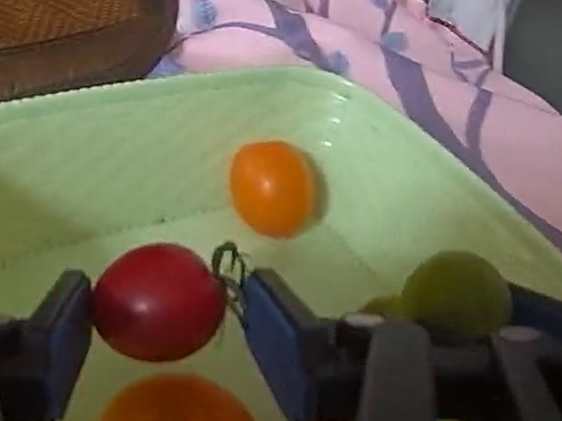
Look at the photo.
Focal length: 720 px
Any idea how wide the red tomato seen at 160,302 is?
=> Looks like 2.5 cm.
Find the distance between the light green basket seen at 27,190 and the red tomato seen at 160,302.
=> 10.2 cm or so.
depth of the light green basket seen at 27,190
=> Maybe 22.5 cm.
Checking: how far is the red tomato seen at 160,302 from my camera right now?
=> I'd estimate 13.4 cm.
